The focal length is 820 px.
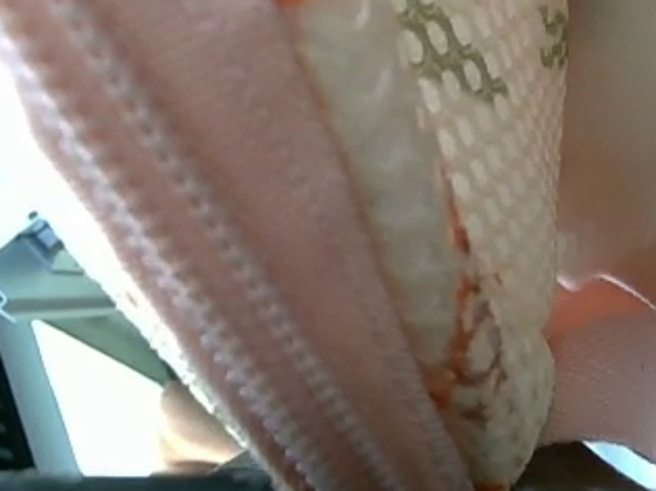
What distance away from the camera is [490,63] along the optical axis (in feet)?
0.269

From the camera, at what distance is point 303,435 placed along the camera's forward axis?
0.065 meters

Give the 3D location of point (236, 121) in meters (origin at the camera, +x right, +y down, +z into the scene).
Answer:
(-0.006, -0.009, 0.059)

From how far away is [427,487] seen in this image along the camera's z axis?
0.070 m

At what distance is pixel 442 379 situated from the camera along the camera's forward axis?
71 mm

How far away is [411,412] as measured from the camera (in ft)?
0.226

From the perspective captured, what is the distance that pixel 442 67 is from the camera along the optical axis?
0.075 meters

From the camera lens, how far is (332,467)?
2.63 inches

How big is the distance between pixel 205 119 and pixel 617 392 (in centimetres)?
8.8

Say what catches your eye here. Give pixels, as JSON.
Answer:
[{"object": "zip", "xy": [140, 136]}, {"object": "laundry bag", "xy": [411, 115]}]

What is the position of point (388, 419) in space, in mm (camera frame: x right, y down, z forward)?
(5, 14, 68)

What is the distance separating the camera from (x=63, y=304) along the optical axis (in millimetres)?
984

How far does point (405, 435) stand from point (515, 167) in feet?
0.105
